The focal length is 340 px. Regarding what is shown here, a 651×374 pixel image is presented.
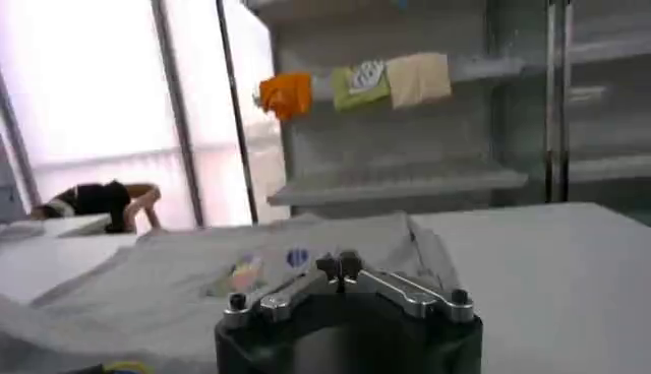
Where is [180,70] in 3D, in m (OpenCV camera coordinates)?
(-0.826, -0.682, 1.858)

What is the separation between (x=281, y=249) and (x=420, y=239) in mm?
232

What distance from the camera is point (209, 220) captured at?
2.014 meters

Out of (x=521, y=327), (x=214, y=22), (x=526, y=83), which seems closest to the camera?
(x=521, y=327)

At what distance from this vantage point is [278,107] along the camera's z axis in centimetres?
115.9

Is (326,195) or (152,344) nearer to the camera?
(152,344)

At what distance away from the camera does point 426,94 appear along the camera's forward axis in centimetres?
107.7

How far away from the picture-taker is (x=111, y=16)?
187.6cm

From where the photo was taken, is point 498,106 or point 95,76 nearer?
point 498,106

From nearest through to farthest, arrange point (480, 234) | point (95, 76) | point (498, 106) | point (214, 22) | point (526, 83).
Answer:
point (480, 234)
point (526, 83)
point (498, 106)
point (214, 22)
point (95, 76)

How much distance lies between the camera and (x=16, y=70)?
2062 mm

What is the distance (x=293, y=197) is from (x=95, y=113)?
1574 millimetres

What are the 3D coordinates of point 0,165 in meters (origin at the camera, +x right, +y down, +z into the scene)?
(-2.073, -0.179, 2.105)

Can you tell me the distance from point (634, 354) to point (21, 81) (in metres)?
2.925

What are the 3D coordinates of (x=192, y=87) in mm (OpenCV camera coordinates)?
(-759, -587, 1863)

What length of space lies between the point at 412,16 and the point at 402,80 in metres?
0.494

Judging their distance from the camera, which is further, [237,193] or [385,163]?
[237,193]

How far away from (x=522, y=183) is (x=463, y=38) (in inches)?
26.67

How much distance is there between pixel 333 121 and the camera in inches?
59.57

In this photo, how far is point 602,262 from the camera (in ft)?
1.307

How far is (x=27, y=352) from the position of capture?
362mm

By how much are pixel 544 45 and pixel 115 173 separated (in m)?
2.294

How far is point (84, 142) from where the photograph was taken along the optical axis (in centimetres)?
209.7
